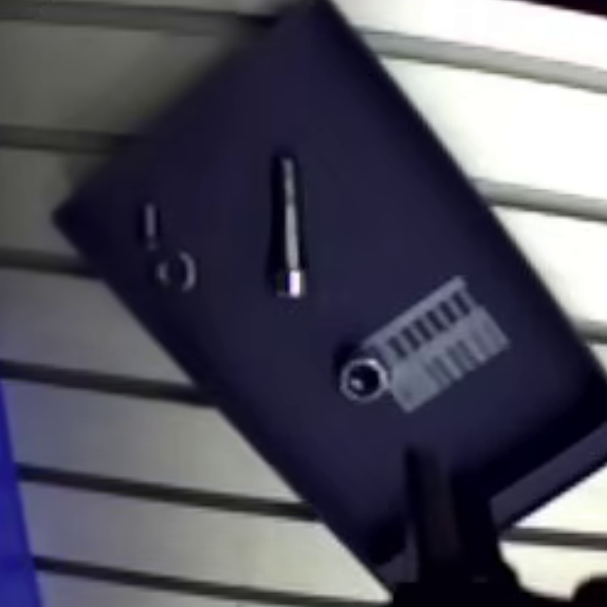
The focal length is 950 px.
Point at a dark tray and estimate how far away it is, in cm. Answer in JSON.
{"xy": [522, 423], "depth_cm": 38.1}
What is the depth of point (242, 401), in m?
0.379
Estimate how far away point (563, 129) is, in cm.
33.9
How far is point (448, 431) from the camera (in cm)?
38.4
